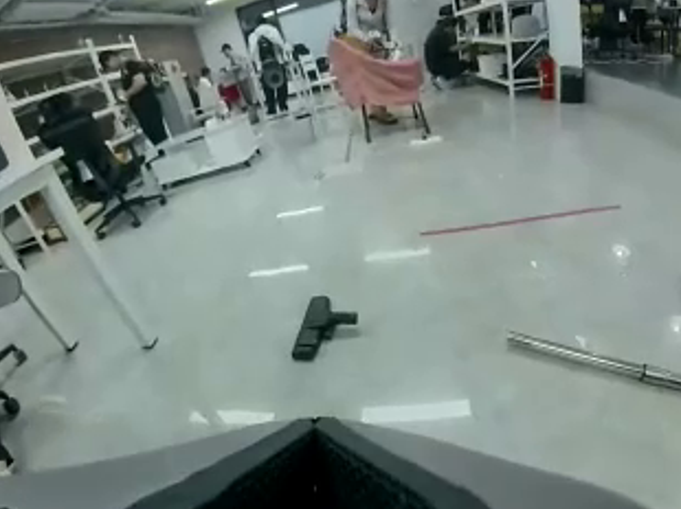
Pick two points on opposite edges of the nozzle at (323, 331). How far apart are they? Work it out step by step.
Physical size ≈ 17.4 cm
Edges: (308, 361), (334, 310)
Size in the image = sqrt((334 - 308)^2 + (361 - 310)^2) = 57 px
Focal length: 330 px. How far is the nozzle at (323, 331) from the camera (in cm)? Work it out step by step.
Distance from the camera = focal length * physical size / size in the image = 330 * 17.4 / 57 = 100.7 cm
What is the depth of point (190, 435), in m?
0.82
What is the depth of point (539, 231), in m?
1.17
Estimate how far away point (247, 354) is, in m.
1.03
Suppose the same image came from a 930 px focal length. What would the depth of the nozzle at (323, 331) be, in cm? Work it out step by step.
Distance from the camera = focal length * physical size / size in the image = 930 * 17.4 / 57 = 283.9 cm
